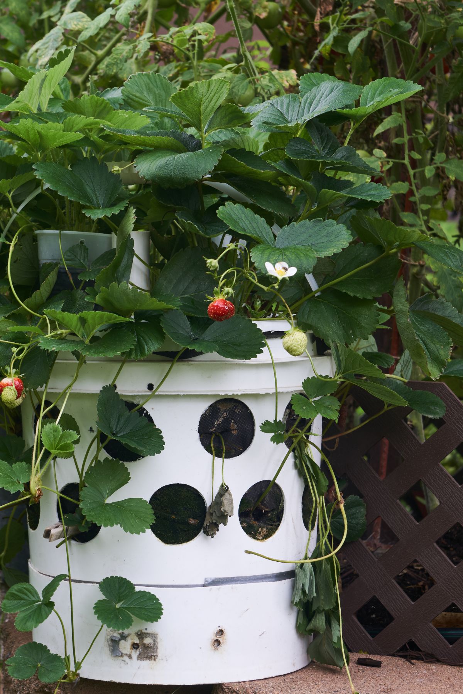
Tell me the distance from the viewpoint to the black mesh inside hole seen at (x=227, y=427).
The depth of the black mesh inside hole seen at (x=227, y=427) is 103.2 centimetres.
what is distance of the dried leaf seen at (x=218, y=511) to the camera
In camera coordinates, the dried leaf seen at (x=218, y=511) has a depth of 101.0 centimetres.
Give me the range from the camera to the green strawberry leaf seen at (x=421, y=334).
In camera coordinates, the green strawberry leaf seen at (x=421, y=334) has a depth of 103.9 centimetres.
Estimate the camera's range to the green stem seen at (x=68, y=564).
The range from the camera to the green stem seen at (x=68, y=564) is 100.0 centimetres.
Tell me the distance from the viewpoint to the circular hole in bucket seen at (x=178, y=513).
Looking through the camera, the circular hole in bucket seen at (x=178, y=513) is about 102.7 centimetres away.
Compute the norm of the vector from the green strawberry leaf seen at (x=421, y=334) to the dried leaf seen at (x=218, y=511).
A straight line from the green strawberry leaf seen at (x=421, y=334) to the dried leaf seen at (x=218, y=511) would be 27.5 centimetres long.
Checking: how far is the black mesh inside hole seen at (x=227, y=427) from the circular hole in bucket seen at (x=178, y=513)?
The segment joining the black mesh inside hole seen at (x=227, y=427) and the circular hole in bucket seen at (x=178, y=513) has a length of 10.1 centimetres.
